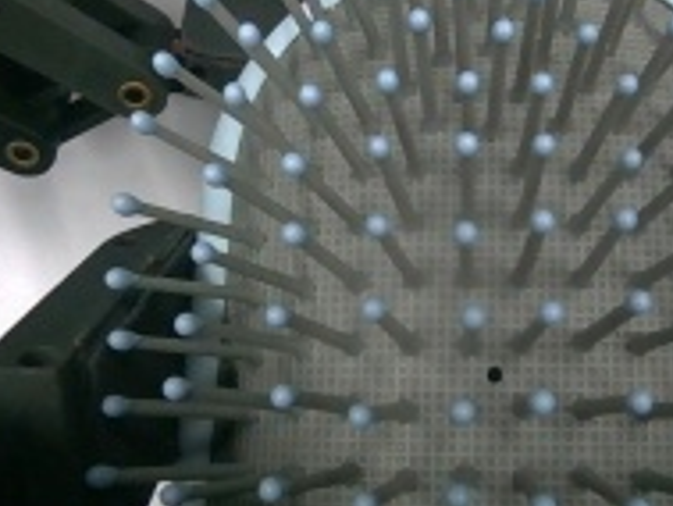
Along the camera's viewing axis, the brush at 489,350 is eight centimetres out.
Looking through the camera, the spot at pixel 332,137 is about nine centimetres away.
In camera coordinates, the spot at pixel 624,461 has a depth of eight centimetres.
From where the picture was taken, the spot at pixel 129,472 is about seven centimetres away.
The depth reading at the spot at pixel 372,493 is eight centimetres.
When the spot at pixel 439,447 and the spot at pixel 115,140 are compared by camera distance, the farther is the spot at pixel 115,140.
